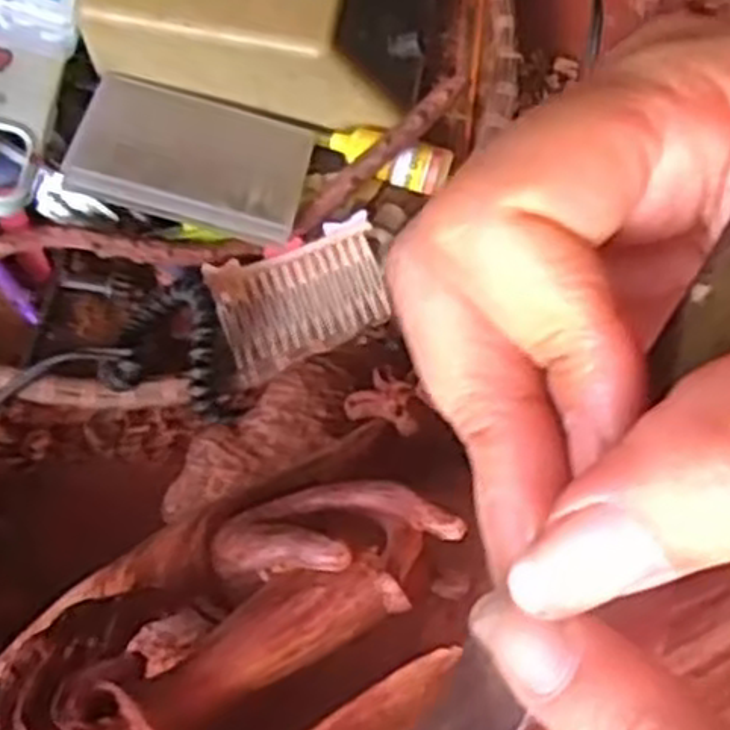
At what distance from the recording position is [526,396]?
5.72 inches

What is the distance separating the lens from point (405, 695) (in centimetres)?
17.4

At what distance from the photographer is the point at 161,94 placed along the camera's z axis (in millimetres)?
463

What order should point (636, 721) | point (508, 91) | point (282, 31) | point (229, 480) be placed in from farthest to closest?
1. point (508, 91)
2. point (282, 31)
3. point (229, 480)
4. point (636, 721)

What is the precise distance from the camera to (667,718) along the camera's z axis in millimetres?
127

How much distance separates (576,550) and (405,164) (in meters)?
0.349

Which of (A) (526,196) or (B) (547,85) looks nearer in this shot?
(A) (526,196)

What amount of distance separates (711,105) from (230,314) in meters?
0.324

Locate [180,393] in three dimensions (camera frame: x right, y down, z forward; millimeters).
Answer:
(-75, 11, 433)

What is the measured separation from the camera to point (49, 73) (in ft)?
1.475

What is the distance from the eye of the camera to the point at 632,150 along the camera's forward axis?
13.7 centimetres

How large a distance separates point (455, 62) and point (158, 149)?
15.0cm

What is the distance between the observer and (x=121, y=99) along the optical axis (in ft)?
1.498

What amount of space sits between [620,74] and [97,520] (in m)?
0.363

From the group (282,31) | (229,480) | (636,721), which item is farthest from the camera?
(282,31)

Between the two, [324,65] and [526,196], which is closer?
[526,196]

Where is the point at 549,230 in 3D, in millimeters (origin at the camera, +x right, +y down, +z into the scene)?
(24, -17, 134)

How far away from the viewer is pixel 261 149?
469 mm

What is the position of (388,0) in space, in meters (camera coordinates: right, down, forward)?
(0.010, -0.160, 0.456)

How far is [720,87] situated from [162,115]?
1.174 feet

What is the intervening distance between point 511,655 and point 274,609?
0.058 meters

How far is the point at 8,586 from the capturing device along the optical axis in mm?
448

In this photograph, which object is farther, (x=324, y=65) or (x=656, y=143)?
(x=324, y=65)
